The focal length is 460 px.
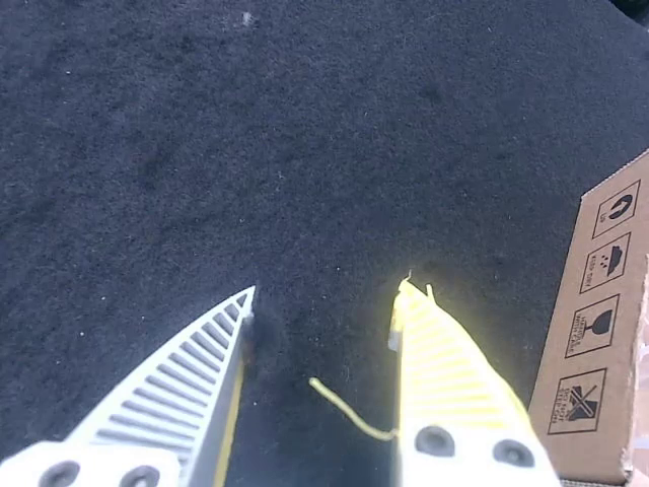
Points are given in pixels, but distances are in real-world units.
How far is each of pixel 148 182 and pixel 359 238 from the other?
0.294 ft

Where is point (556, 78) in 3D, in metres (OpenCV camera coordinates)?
(0.143, -0.093, 0.271)

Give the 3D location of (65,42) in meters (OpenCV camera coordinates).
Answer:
(-0.110, -0.087, 0.205)

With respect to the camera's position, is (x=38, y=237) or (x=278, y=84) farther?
(x=278, y=84)

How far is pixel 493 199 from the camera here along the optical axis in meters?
0.22

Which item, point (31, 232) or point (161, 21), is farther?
point (161, 21)

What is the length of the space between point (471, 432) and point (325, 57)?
202 millimetres

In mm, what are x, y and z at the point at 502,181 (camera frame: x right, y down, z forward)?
(94, -28, 228)

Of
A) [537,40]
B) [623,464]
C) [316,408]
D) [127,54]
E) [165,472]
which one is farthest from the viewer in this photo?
[537,40]

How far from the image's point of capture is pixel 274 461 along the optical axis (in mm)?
153

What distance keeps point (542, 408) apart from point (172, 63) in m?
0.21

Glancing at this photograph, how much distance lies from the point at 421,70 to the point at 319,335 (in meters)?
0.16

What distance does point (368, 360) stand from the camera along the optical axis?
0.573 feet

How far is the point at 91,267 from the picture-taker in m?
0.17

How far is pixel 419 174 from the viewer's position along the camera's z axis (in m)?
0.22

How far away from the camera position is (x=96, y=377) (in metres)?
0.15

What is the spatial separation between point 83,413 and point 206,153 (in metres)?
0.11

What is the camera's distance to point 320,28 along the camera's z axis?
246mm

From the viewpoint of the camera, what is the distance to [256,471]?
5.92 inches

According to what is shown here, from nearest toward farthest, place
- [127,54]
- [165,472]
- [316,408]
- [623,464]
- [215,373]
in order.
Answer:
[165,472]
[215,373]
[623,464]
[316,408]
[127,54]

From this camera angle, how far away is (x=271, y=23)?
24.0 cm

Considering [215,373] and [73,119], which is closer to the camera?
[215,373]

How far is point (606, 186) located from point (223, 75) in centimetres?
19.1
